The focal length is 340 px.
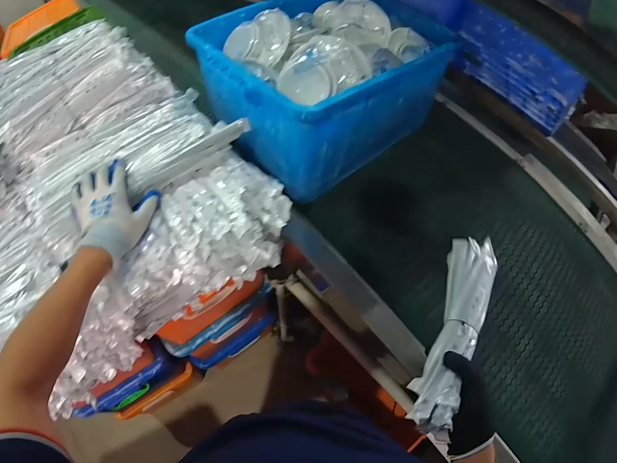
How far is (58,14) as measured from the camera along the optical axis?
0.89 meters

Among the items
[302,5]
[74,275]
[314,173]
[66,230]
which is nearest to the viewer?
[74,275]

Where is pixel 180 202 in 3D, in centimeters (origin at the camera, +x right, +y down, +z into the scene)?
(-19.3, -4.3, 49.0)

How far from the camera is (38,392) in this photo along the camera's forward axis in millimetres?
235

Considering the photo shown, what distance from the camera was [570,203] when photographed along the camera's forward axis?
73.5 cm

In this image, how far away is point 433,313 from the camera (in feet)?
1.95

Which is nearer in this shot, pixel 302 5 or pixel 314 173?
pixel 314 173

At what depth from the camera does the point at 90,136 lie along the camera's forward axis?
52.4 centimetres

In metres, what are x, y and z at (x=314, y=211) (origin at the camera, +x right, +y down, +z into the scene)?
(0.013, -0.042, 0.744)

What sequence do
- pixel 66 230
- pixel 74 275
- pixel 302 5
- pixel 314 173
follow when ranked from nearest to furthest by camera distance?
pixel 74 275, pixel 66 230, pixel 314 173, pixel 302 5

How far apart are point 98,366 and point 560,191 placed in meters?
1.16

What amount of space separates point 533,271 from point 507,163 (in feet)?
1.13

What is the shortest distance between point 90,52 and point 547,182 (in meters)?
1.18

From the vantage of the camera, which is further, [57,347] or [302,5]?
[302,5]

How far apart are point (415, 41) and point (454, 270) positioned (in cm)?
50.8

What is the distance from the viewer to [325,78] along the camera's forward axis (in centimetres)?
53.3

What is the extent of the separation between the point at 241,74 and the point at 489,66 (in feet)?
2.31

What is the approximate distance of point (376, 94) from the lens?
1.804 ft

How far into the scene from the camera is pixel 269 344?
4.516ft

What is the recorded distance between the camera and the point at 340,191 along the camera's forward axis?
0.78 meters

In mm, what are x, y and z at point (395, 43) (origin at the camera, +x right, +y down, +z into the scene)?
(208, -408, 654)

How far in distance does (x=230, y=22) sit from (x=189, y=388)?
135.5cm

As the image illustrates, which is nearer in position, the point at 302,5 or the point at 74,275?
the point at 74,275
